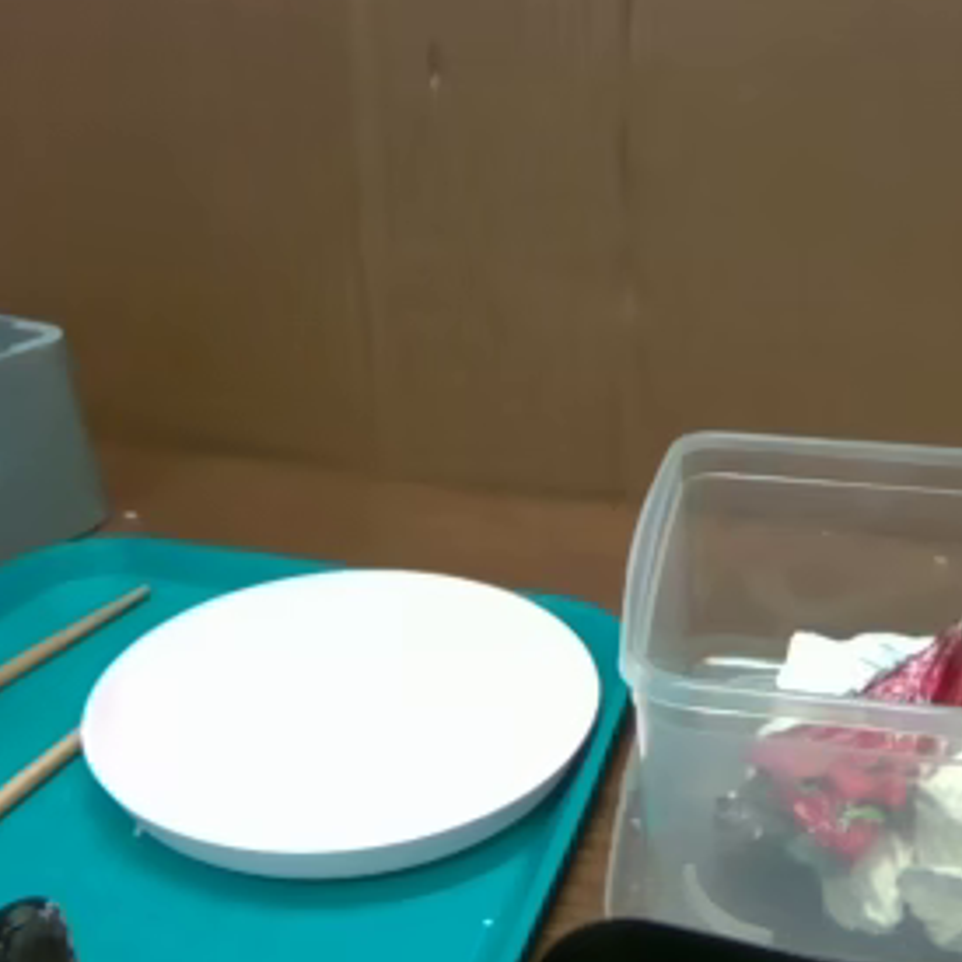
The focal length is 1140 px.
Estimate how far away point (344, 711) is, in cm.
43.6
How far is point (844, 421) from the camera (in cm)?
60.0
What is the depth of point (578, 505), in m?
0.648
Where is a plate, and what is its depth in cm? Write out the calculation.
Position in the image: (341, 715)
Endpoints: (85, 724), (592, 724)
Size in pixels = 592 - 85 = 507 px
Physical size ~ 17.9 cm
Depth = focal length * physical size / size in pixels = 1140 * 17.9 / 507 = 40.2 cm
